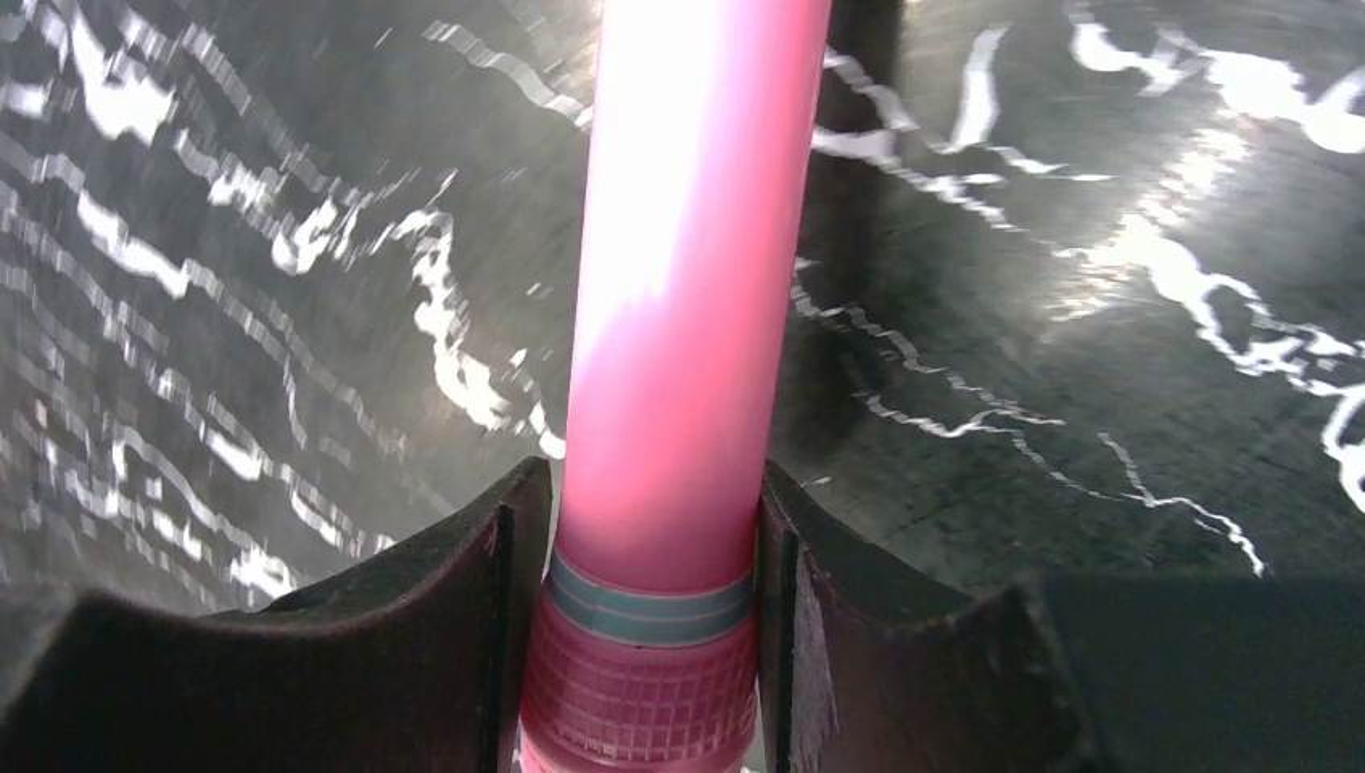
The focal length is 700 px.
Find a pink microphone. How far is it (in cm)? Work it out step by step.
Location: (641, 659)
Edge pixels: (572, 375), (774, 396)
Apparent size = √((774 - 572)² + (396 - 375)²) = 203 px
True size ≈ 3.2 cm
Depth = focal length × true size / apparent size = 700 × 3.2 / 203 = 11.0 cm
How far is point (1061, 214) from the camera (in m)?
0.141
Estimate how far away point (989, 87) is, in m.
0.138
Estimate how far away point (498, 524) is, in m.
0.106
